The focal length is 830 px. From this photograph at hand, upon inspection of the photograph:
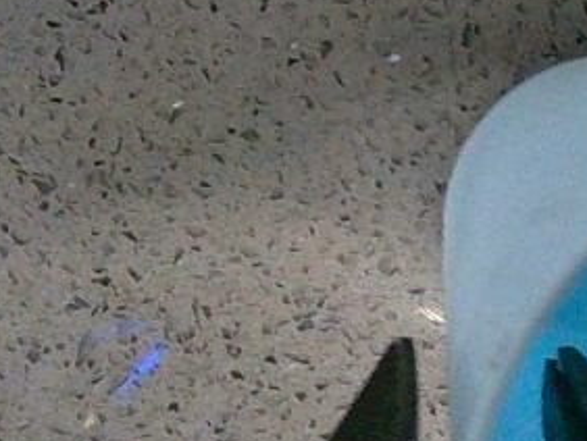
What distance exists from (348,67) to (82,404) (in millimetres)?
78

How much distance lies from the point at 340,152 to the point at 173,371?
50 mm

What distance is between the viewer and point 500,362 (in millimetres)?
75

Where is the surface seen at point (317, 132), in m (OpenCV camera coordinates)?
(0.005, -0.016, 0.150)

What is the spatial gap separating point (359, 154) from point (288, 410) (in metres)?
0.050

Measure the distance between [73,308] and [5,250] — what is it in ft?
0.051

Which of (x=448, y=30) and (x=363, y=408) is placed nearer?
(x=363, y=408)

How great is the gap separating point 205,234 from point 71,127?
0.096ft

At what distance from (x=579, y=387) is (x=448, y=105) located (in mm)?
75

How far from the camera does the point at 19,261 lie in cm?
15.4

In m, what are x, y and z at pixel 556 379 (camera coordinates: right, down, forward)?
(0.029, 0.018, 0.089)

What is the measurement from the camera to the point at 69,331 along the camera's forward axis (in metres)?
0.156

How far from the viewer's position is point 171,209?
153 millimetres

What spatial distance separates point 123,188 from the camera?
15.2 cm

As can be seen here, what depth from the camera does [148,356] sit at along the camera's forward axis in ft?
0.515

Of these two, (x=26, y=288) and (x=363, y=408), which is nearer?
(x=363, y=408)

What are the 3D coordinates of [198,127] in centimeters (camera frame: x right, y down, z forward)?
(-1.6, -1.6, 15.0)

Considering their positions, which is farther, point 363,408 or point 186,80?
point 186,80

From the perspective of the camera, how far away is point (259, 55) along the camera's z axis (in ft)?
0.487

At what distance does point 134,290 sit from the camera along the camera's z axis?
155mm

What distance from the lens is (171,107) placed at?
0.150 metres
